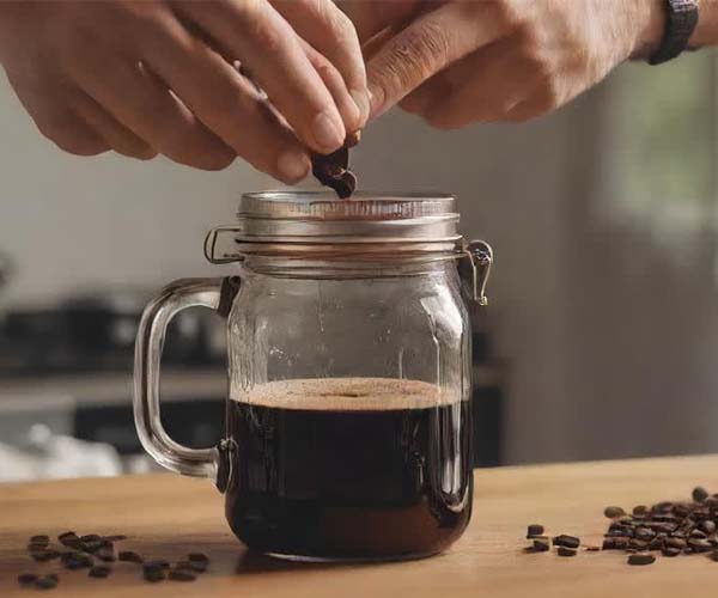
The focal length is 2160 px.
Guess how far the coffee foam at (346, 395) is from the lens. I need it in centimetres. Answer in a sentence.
The camera is separated from the coffee foam at (346, 395) by 76.8 centimetres.
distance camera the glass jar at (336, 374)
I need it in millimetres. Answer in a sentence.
From where the picture was taken, the glass jar at (336, 374) is about 779 millimetres away.
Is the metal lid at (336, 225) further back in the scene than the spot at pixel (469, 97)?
no
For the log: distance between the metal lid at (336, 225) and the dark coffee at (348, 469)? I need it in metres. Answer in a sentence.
A straight line from the metal lid at (336, 225) to the dark coffee at (348, 469) would be 0.086 metres long.
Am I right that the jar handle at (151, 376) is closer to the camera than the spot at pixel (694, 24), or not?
yes
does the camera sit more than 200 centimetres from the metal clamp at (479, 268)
no
